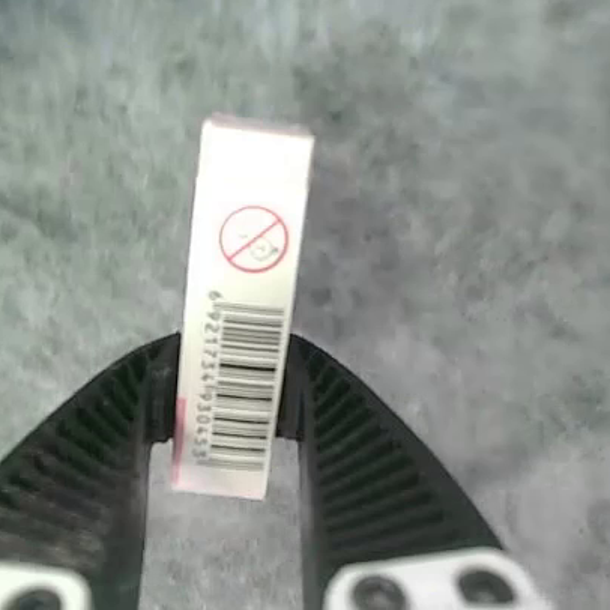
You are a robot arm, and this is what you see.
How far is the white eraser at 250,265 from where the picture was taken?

Roughly 10.8 cm from the viewpoint.

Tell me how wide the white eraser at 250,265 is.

roughly 1.8 cm

